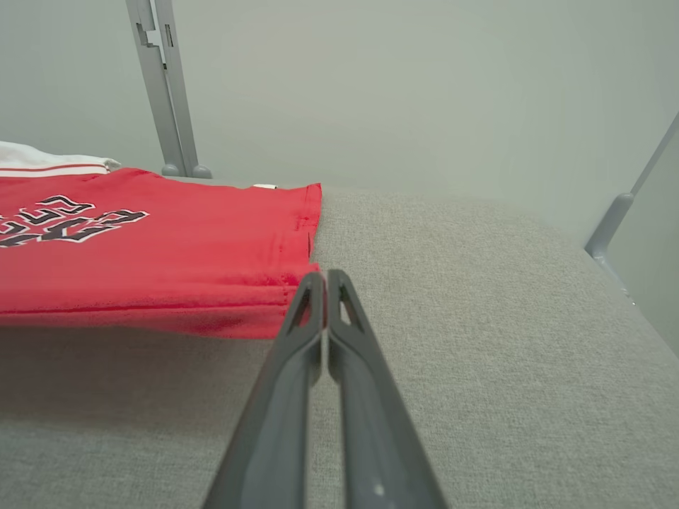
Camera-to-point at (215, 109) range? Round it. 67 cm
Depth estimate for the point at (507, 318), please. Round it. 28 cm
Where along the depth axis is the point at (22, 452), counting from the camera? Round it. 16 cm
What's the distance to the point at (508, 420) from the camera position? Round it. 21 cm
